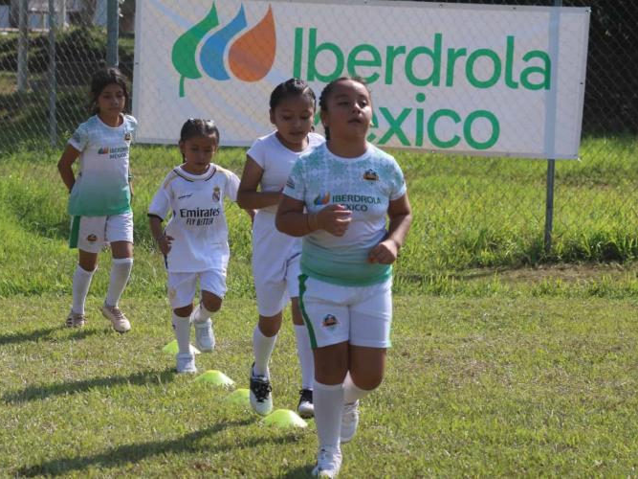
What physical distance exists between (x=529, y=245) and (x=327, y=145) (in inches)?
374

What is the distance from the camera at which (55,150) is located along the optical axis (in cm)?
2542

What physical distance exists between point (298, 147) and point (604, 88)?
2160cm

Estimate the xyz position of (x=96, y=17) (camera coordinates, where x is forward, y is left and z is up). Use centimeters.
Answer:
(5327, 547, 544)

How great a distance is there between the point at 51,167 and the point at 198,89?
664cm

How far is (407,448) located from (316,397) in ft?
2.79

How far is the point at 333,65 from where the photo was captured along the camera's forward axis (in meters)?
17.4

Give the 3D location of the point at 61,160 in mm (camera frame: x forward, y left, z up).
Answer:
(14005, 1661, 509)

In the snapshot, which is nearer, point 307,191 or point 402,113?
point 307,191

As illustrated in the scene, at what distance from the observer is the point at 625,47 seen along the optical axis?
3139cm

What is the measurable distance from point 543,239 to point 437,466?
9022 mm

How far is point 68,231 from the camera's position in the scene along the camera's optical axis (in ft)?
62.5

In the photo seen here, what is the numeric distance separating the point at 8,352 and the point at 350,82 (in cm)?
515

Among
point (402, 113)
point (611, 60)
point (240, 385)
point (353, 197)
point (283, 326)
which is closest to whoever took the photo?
point (353, 197)

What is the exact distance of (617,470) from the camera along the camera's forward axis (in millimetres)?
8668

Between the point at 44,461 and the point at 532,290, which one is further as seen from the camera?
the point at 532,290

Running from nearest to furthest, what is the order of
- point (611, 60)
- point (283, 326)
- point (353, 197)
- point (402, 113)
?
point (353, 197)
point (283, 326)
point (402, 113)
point (611, 60)

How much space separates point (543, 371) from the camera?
11.9 meters

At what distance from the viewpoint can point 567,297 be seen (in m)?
16.0

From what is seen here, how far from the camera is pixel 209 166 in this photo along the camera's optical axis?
12049 millimetres

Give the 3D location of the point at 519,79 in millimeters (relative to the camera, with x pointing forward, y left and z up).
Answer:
(17308, -1603, 1271)

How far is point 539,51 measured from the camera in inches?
679
